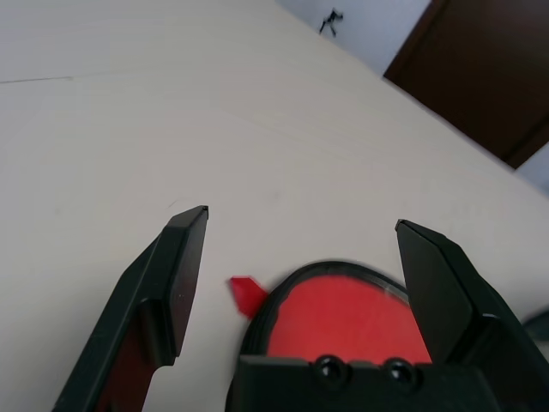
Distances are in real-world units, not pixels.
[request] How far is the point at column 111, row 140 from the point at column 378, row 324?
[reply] 10.3 in
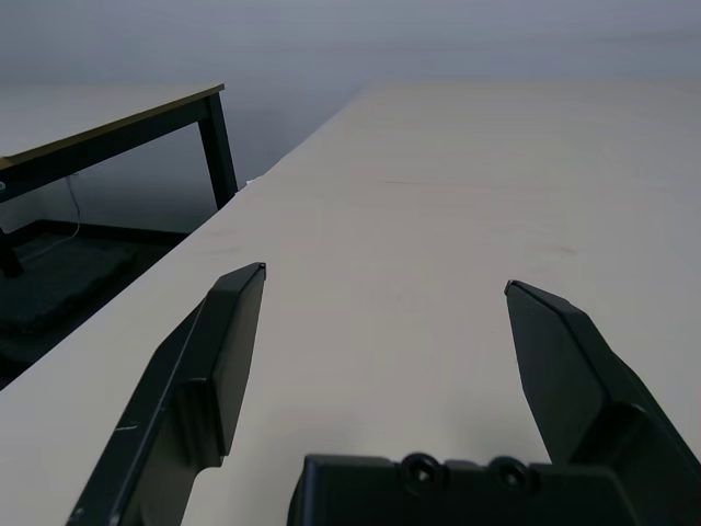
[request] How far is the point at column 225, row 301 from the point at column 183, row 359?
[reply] 0.8 in
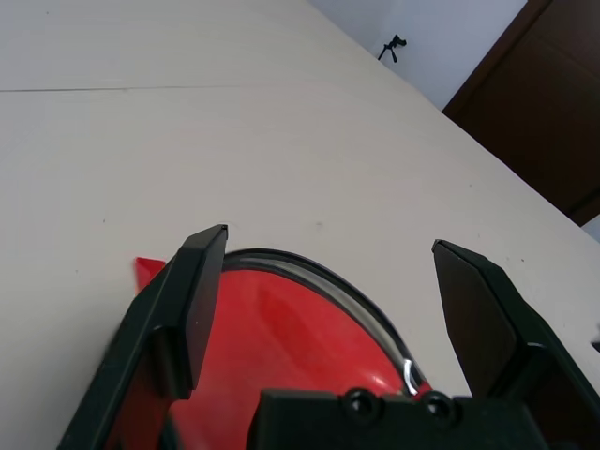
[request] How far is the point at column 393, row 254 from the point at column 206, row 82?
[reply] 10.8 in
